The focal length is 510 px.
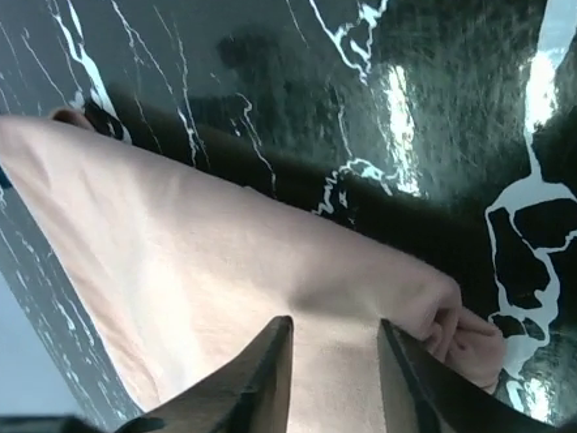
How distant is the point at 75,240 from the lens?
261mm

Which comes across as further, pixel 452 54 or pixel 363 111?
pixel 363 111

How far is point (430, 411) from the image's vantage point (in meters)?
0.075

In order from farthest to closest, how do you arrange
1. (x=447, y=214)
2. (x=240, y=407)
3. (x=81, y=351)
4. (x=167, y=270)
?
(x=81, y=351)
(x=167, y=270)
(x=447, y=214)
(x=240, y=407)

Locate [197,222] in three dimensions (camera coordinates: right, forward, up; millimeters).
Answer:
(-29, 168, -2)

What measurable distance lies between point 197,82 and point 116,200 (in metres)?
0.061

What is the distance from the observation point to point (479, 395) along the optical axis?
0.268ft

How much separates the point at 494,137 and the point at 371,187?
4.0 cm

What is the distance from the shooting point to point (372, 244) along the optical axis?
135 millimetres

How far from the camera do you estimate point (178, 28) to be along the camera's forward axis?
171 millimetres

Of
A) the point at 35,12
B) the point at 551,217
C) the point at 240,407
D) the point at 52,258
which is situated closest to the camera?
the point at 240,407

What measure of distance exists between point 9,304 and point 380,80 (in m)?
0.778

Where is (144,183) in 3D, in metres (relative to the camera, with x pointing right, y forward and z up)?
(-0.051, 0.191, 0.012)

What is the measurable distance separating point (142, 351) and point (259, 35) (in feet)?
0.614

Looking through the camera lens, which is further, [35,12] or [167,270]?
[35,12]

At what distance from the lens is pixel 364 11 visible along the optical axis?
0.116 meters

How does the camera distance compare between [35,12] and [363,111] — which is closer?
[363,111]

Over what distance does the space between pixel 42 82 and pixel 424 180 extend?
0.231 meters

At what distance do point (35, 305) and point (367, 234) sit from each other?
0.606m

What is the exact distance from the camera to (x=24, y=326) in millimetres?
775

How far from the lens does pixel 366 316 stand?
0.441ft

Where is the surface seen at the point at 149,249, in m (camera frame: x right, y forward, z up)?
(-0.050, 0.193, -0.013)

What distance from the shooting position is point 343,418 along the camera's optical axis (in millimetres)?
156
